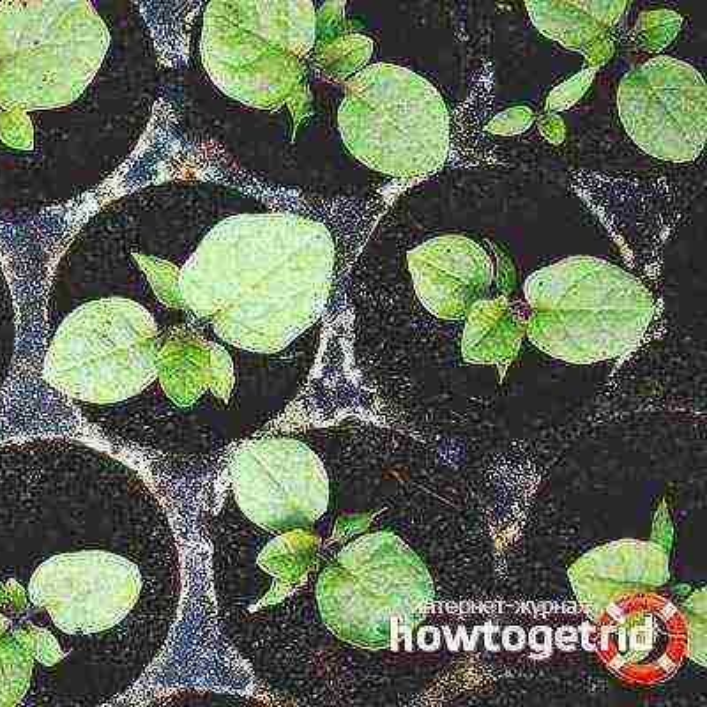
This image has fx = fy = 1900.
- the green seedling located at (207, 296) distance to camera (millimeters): 349
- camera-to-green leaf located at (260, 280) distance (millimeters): 347
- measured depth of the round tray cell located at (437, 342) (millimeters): 364
